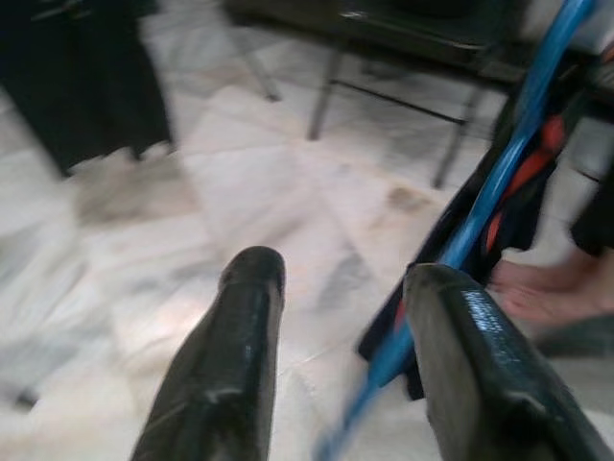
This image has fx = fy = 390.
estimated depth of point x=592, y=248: 80.7cm.
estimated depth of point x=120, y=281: 93.9cm.
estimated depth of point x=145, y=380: 81.9cm.
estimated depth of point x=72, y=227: 102.4cm.
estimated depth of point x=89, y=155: 95.2cm.
